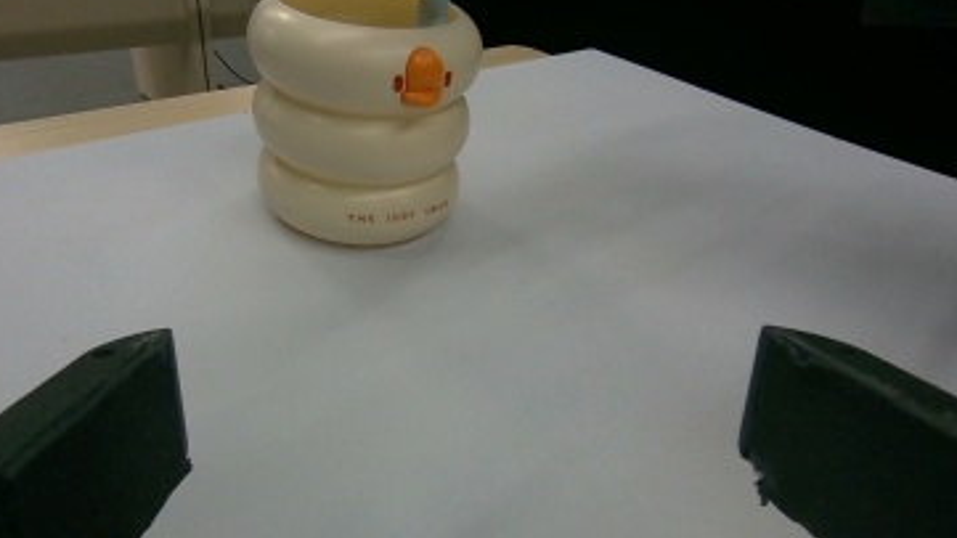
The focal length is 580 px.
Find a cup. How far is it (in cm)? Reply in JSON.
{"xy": [367, 112], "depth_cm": 23.8}
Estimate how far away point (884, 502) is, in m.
0.070
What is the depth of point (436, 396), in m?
0.217
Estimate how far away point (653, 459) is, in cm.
20.5
